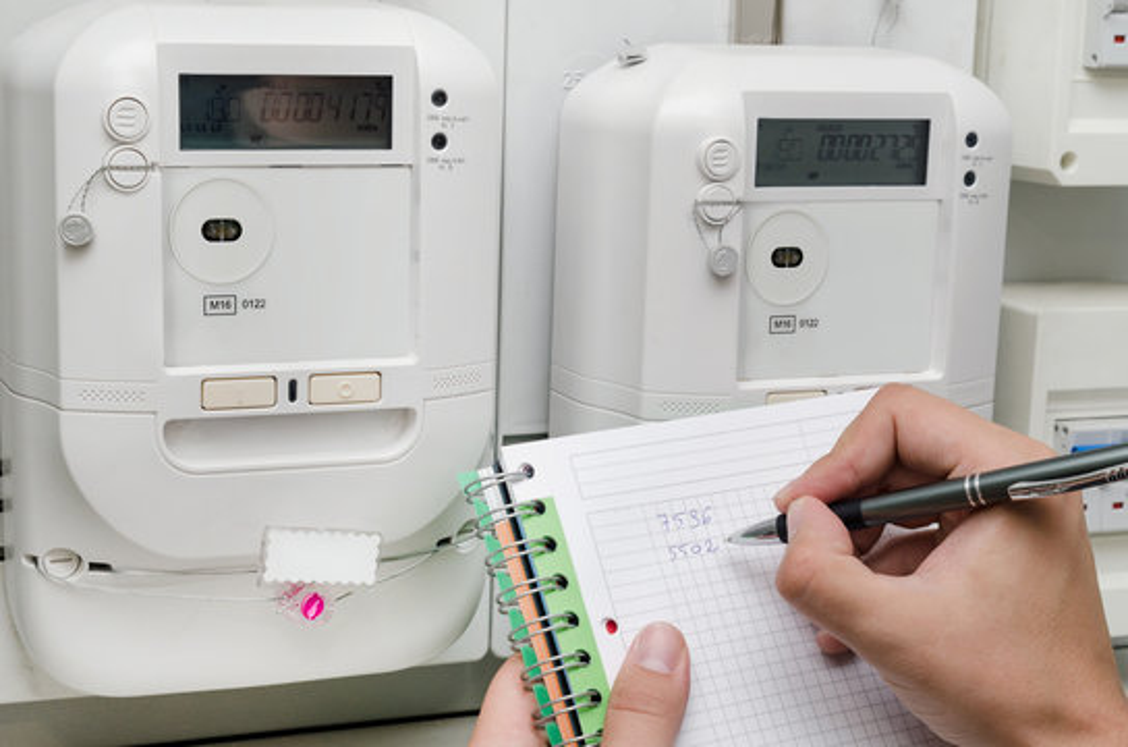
the white meter housing at pixel column 774, row 233 how wide
In mm, please.
Answer: Something like 175 mm.
Actual length of the white paper tag, please. In mm, please.
Answer: Maybe 42 mm.
Find the distance between the white paper tag and the camera. In mm, please.
Answer: Around 824 mm.
I want to know how far the digital display screen at pixel column 285, row 113 is from the camera. In mm, please.
Answer: Somewhere near 805 mm.
